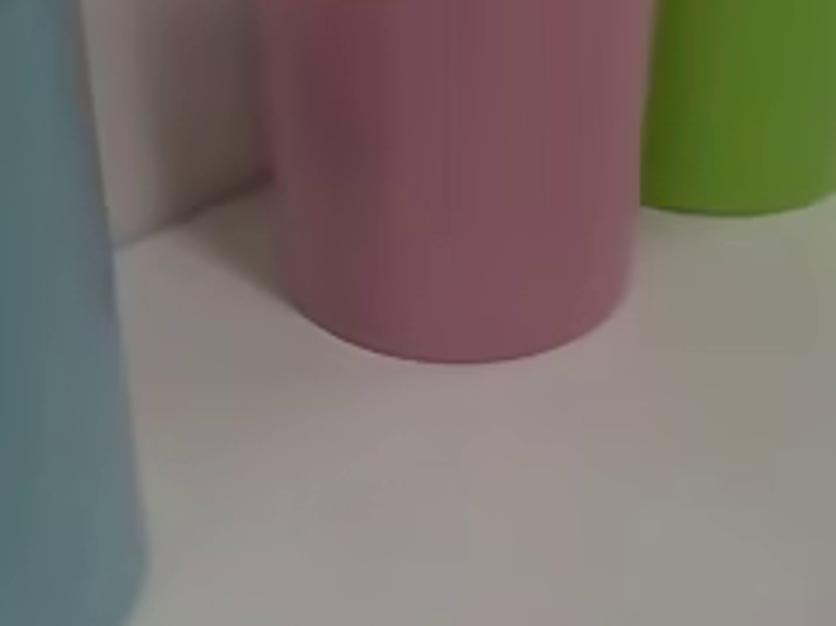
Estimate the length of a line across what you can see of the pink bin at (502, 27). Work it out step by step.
True size ≈ 14.1 cm
Edges: (264, 27), (648, 27)
Size in pixels = 648 - 264 = 384 px
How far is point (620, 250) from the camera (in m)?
0.556
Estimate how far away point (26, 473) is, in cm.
36.9
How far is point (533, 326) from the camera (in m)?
0.536
